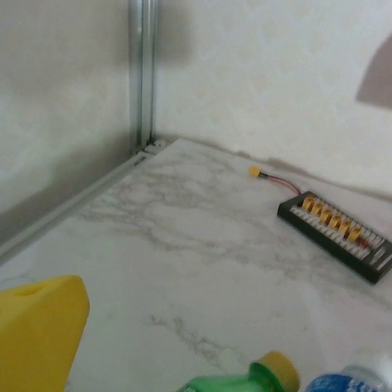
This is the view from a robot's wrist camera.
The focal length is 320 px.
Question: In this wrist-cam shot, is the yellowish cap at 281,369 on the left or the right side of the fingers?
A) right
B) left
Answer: A

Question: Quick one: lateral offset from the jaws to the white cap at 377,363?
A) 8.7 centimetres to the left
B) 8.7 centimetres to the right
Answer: B

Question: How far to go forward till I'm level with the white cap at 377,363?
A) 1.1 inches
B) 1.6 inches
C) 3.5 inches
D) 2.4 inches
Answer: D

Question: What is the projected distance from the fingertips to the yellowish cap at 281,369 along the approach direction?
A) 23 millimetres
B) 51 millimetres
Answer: B

